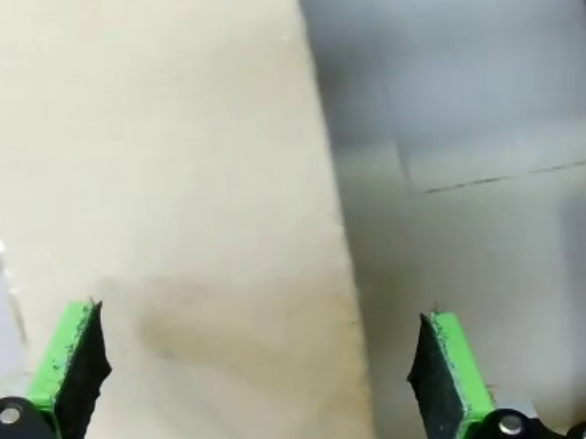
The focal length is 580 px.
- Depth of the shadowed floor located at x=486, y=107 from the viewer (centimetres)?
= 23.4
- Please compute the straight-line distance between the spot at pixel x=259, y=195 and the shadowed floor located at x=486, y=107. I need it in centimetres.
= 13.9
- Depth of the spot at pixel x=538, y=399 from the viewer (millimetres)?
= 248
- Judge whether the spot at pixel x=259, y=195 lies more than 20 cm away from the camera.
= no
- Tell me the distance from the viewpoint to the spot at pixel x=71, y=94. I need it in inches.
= 5.9
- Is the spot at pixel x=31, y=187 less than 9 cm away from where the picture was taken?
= no
